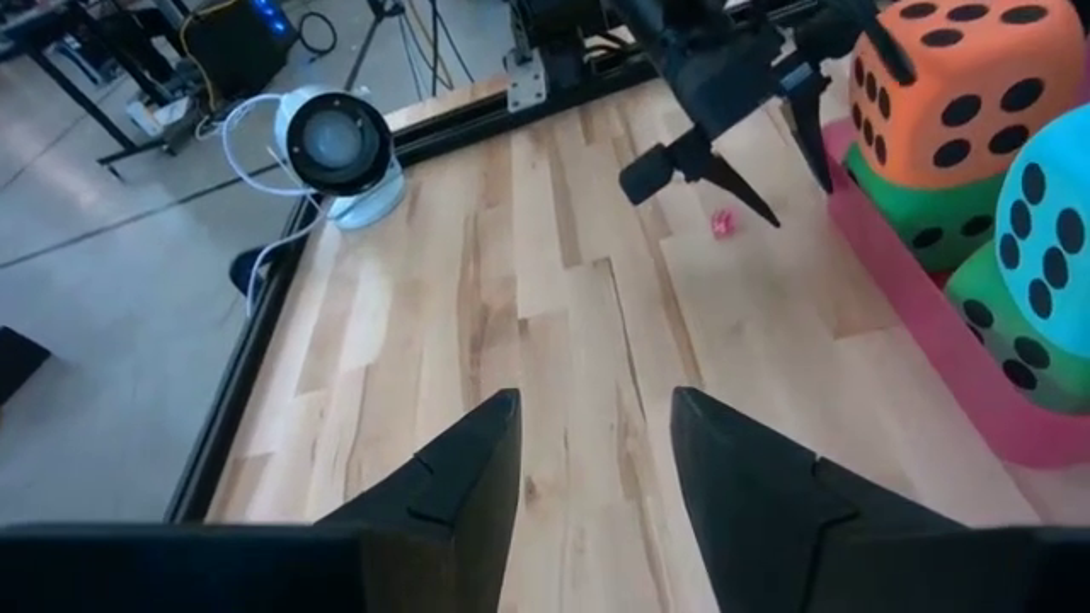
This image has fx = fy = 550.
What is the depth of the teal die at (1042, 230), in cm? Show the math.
Real size ≈ 8.6 cm
Opposite edges: (1042, 130), (1042, 336)
Apparent size = 336 − 130 = 206 px
Depth = focal length × real size ÷ apparent size = 550 × 8.6 ÷ 206 = 23.0 cm
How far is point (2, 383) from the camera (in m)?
2.458
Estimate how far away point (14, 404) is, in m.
2.423
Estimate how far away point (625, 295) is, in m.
0.446
